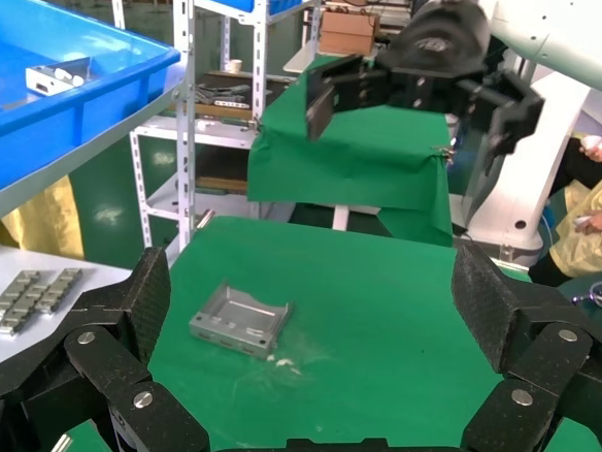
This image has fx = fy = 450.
Input: whats closer to the camera the spot at x=168, y=370 or the spot at x=27, y=172
Output: The spot at x=27, y=172.
Input: Using depth, how far is the spot at x=404, y=95 from the spot at x=336, y=92?
Output: 4.8 cm.
Input: Find the distance between the spot at x=168, y=370 and the spot at x=450, y=35.
Output: 42.5 cm.
Input: distance from camera to the spot at x=336, y=92?
Output: 32.2 cm.
Input: need distance the spot at x=27, y=172 to the spot at x=344, y=83
Output: 24.6 cm.
Input: Work out how far the spot at x=404, y=95 is from the camera's viewpoint.
Output: 32.3 cm.
Input: How far off is the spot at x=450, y=35 from whoever took this picture?
Output: 31.2 cm.
Input: depth from camera for the spot at x=344, y=83
Output: 31.8 cm.
